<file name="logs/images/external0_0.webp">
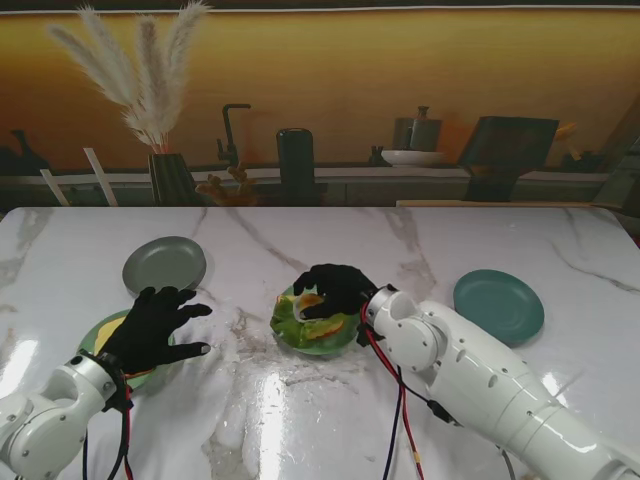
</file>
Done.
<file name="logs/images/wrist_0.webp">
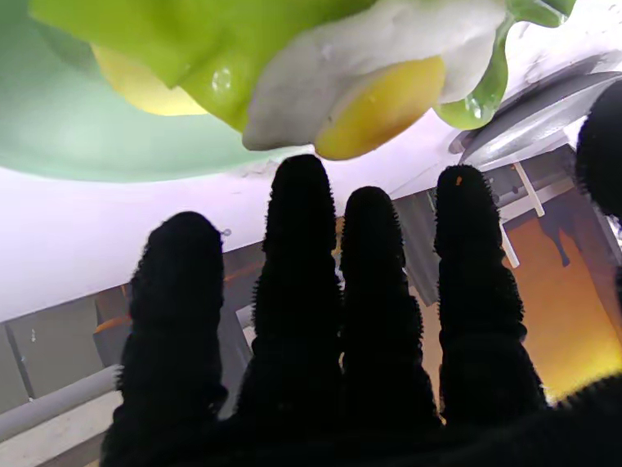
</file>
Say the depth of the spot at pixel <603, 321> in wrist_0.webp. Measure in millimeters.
approx. 874 mm
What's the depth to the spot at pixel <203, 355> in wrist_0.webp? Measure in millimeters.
approx. 107 mm
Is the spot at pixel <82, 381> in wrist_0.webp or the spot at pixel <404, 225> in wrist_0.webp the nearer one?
the spot at pixel <82, 381> in wrist_0.webp
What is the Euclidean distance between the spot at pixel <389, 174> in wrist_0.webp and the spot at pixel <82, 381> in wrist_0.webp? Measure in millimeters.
approx. 312 mm
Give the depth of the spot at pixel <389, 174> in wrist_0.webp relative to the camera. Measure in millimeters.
approx. 422 mm
